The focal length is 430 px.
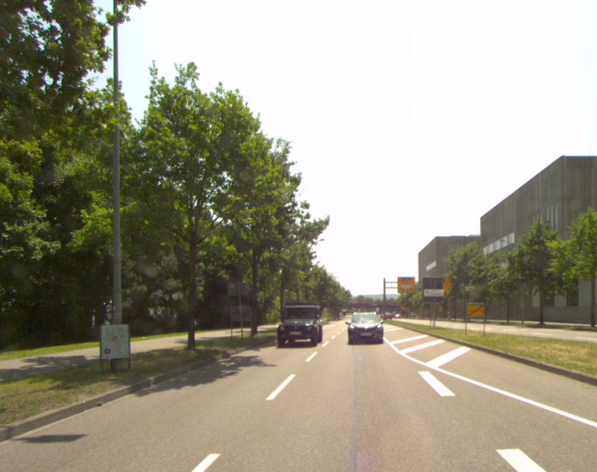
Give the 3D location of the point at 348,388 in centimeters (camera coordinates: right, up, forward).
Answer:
(109, -326, 874)

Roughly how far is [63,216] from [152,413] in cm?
1856

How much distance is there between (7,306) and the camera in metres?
25.9

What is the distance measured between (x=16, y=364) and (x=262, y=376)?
26.3 ft

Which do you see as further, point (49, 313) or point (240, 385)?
point (49, 313)

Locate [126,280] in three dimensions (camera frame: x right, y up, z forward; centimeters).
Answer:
(-1111, -319, 3045)

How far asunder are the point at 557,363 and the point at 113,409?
1006 centimetres

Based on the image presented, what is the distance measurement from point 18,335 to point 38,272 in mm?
6252

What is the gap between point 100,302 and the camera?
2878 centimetres

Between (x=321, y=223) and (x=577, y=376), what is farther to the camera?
(x=321, y=223)

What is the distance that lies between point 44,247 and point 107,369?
8.76 m

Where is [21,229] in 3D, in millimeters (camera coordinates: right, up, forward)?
(-11409, 3, 20395)

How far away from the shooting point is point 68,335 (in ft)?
95.3

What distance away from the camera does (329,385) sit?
366 inches

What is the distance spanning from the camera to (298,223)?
26335 millimetres

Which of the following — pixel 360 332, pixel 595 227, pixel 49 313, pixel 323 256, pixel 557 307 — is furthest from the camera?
pixel 557 307

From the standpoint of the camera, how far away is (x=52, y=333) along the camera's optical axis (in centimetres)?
2825

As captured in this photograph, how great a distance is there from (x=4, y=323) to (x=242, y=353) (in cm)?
1578

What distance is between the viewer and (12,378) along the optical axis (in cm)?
1120

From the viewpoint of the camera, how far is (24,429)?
21.0ft

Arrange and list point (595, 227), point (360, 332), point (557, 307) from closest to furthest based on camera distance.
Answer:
1. point (360, 332)
2. point (595, 227)
3. point (557, 307)

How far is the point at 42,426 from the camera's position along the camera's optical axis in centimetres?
654

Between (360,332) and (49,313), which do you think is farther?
(49,313)
